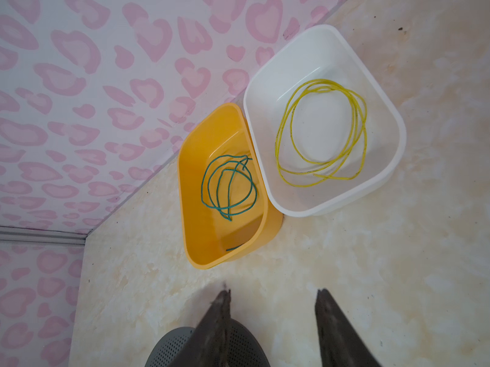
Operator: Please find the distance between the grey spool at pixel (246, 352) and the gripper's fingertips. No need to be exact.
Robot: 0.24m
Operator: Please find the distance between the orange tub at pixel (221, 136) and the gripper's fingertips. No need to be exact.
Robot: 0.37m
